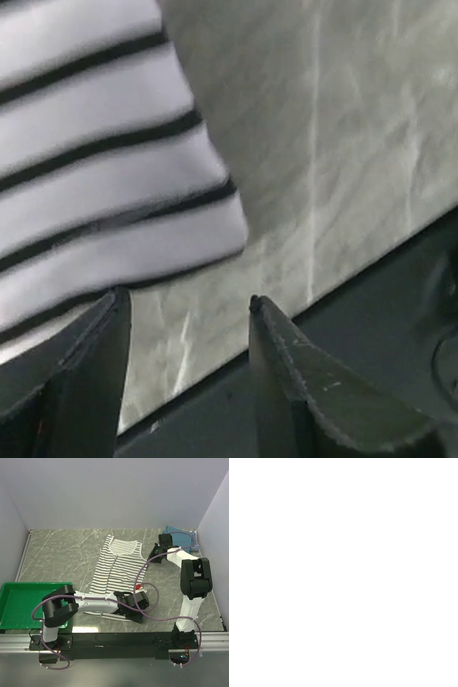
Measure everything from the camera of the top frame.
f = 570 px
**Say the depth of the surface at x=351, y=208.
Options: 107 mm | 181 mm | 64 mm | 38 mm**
181 mm

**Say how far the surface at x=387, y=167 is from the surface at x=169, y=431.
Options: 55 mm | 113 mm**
113 mm

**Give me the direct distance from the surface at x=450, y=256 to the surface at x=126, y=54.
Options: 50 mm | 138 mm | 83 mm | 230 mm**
138 mm

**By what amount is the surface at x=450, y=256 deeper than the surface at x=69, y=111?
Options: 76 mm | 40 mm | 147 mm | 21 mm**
76 mm

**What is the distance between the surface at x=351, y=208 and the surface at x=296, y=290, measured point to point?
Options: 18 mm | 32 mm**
32 mm

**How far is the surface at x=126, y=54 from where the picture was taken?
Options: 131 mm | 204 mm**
131 mm

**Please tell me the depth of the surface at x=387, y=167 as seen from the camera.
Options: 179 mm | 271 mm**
179 mm

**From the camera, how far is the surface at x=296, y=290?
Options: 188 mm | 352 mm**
188 mm

